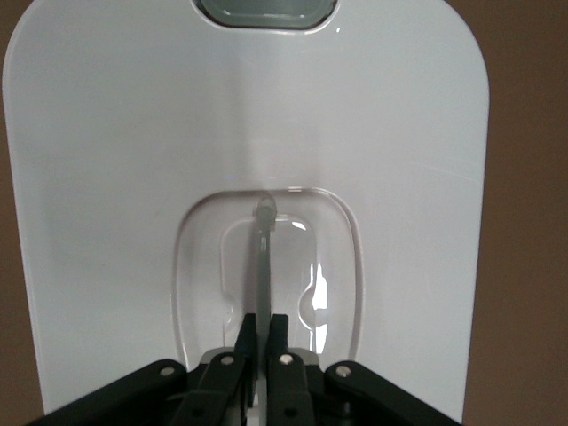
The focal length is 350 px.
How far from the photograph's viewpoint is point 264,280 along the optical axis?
0.540ft

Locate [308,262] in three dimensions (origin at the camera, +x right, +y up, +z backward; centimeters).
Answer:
(1.2, -2.4, -18.4)

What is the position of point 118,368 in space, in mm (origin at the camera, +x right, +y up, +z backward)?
(-88, -80, -179)

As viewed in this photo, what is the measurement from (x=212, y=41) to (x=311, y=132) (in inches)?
2.42

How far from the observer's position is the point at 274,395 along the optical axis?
0.09m

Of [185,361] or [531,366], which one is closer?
[185,361]

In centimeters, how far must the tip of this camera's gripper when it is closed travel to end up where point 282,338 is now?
3.1

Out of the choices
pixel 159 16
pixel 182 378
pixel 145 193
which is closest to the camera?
pixel 182 378

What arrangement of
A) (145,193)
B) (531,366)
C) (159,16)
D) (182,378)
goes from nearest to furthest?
(182,378) < (159,16) < (145,193) < (531,366)

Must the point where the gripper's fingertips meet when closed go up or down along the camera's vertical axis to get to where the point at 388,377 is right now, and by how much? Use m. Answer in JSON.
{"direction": "down", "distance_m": 0.029}

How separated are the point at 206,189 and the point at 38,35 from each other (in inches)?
3.70

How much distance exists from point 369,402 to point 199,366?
61 millimetres

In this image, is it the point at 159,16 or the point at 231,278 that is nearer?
the point at 159,16

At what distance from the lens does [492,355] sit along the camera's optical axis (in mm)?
396

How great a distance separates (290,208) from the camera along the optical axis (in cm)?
17.9

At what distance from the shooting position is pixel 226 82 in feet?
0.53

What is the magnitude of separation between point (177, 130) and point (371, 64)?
0.10m

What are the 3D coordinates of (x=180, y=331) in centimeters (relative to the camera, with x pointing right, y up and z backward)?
(-5.7, -6.1, -18.3)

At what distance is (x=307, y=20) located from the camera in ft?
0.51

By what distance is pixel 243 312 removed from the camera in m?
0.18

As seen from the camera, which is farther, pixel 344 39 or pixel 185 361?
pixel 185 361

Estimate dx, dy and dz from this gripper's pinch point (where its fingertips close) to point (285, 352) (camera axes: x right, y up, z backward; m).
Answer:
(0.010, 0.013, 0.041)

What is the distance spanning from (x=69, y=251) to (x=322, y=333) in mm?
137

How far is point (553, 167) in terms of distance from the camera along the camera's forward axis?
0.39m

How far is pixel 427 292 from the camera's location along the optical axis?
0.620 feet

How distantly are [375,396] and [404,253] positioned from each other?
0.10 metres

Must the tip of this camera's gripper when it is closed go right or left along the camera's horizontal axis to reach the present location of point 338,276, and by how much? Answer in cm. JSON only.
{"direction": "right", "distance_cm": 3.8}
